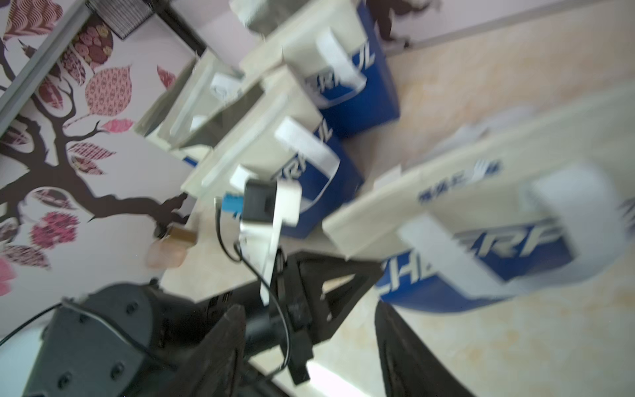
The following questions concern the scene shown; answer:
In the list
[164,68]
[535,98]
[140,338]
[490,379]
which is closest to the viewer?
[140,338]

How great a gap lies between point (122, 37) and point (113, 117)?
7.91 inches

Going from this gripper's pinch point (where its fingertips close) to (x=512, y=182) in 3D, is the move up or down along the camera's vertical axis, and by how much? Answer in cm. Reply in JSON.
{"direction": "up", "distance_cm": 5.5}

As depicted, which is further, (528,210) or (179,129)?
(179,129)

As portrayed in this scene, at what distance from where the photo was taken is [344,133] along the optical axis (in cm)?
48.2

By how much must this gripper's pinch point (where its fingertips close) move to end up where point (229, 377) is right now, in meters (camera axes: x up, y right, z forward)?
(-0.012, -0.029, -0.015)

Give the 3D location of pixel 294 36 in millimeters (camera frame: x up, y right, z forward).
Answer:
(207, -21, 321)

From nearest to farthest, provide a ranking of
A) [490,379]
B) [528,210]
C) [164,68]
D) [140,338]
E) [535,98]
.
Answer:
[140,338] < [528,210] < [490,379] < [535,98] < [164,68]

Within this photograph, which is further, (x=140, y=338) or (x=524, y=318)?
(x=524, y=318)

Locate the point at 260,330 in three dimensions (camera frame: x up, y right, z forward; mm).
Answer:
(-105, -40, 180)

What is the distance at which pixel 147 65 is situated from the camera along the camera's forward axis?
26.20 inches

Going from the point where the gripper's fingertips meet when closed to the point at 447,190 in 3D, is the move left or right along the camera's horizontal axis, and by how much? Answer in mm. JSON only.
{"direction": "right", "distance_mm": 94}

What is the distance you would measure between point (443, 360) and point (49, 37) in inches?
37.07

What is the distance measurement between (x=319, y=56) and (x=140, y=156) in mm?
631

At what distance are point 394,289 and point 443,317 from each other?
0.536 feet

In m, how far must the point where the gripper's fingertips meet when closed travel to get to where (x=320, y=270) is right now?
0.105

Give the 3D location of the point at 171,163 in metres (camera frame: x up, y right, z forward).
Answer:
(0.084, -0.466, 0.750)

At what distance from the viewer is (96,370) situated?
0.435 ft

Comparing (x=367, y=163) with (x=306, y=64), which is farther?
(x=367, y=163)

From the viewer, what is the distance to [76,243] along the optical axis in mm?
570

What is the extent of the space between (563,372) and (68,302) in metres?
0.465

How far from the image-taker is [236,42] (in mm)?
706

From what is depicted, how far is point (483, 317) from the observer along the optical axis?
0.294 metres

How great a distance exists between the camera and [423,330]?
0.320 m

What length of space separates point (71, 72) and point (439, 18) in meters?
0.869

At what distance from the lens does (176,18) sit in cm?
68.2

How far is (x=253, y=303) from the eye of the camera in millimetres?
189
